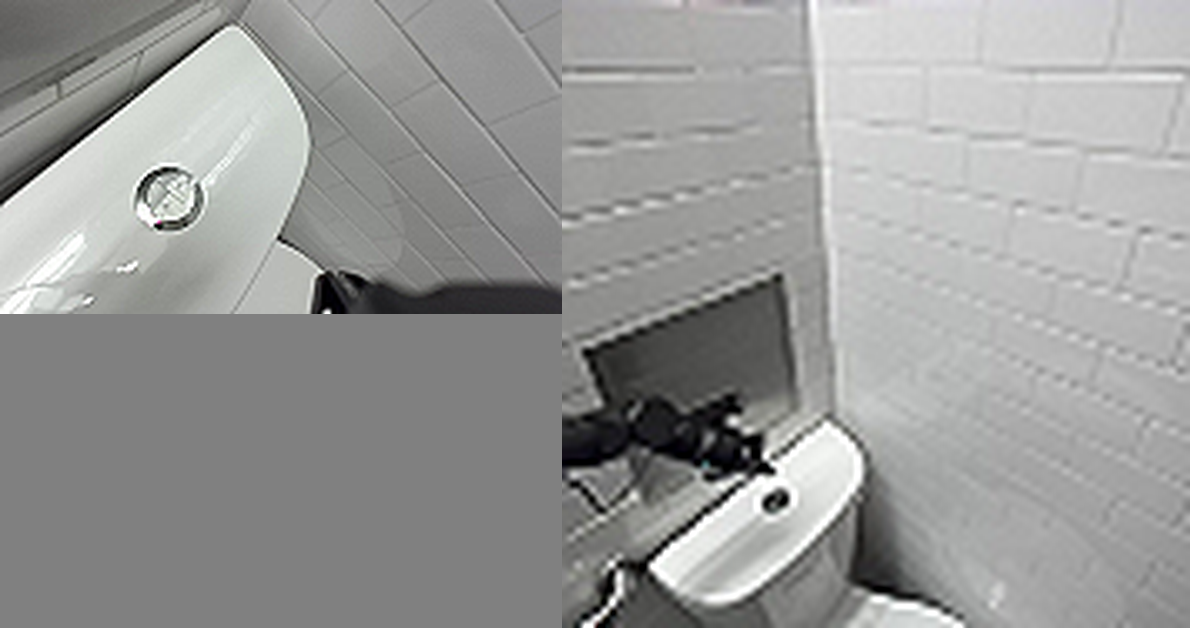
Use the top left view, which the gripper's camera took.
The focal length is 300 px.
Q: 10 cm of clearance, enough for the round button near column 168, row 198?
[1] No [2] Yes
A: [2]
